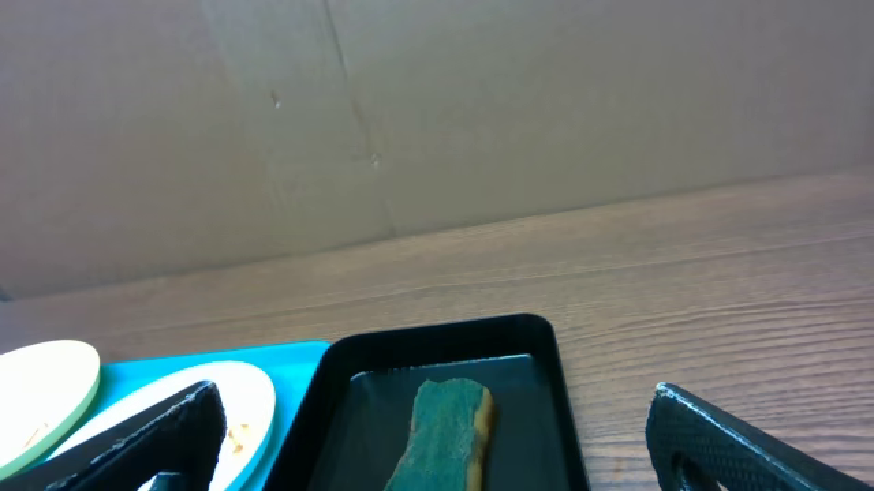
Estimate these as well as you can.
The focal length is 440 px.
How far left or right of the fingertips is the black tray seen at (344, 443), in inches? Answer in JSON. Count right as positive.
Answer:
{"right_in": -2.6}
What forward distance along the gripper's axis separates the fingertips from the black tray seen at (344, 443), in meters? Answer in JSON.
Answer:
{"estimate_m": 0.160}
